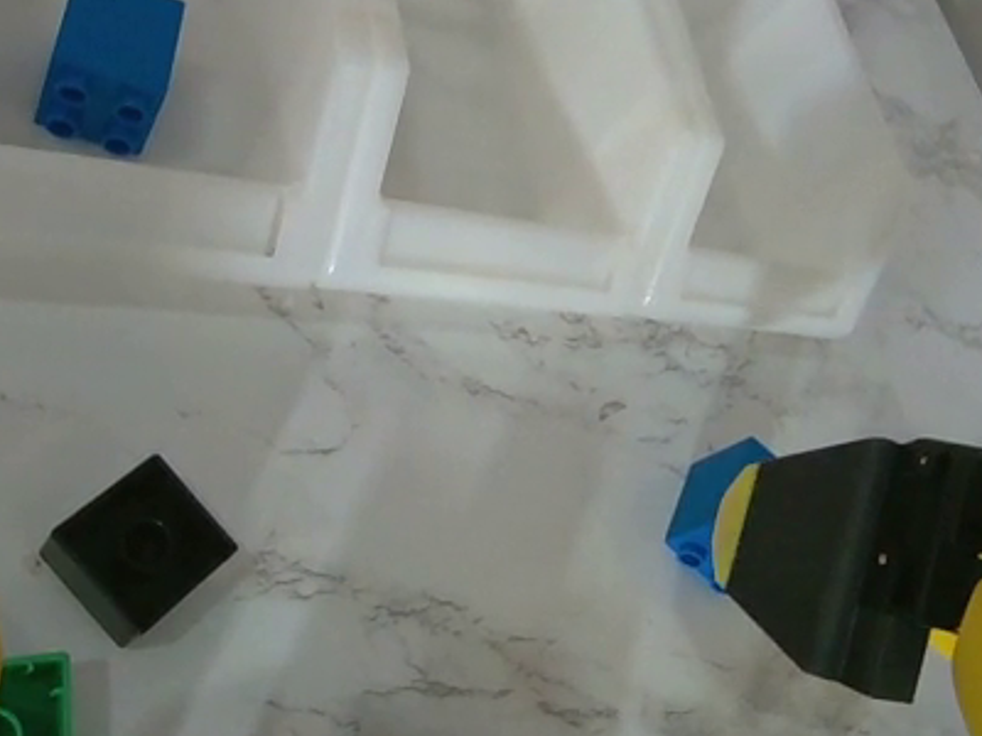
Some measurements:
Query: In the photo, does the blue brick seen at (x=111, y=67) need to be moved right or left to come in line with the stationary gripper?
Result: Right
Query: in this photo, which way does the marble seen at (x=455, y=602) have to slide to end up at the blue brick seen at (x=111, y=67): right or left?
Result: Left
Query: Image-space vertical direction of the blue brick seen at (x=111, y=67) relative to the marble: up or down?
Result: Up
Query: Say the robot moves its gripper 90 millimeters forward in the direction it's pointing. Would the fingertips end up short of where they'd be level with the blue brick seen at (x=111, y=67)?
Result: Yes
